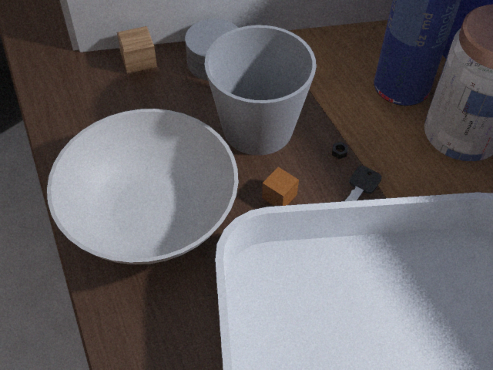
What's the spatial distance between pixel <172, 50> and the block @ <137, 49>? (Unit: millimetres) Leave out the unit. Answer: 50
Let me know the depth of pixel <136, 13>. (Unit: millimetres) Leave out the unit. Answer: 625
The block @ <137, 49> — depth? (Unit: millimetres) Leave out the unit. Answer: 614
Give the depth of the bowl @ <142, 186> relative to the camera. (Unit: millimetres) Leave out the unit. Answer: 552
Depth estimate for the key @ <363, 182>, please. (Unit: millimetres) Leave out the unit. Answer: 557
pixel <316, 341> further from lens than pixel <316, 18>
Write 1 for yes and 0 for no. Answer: 0
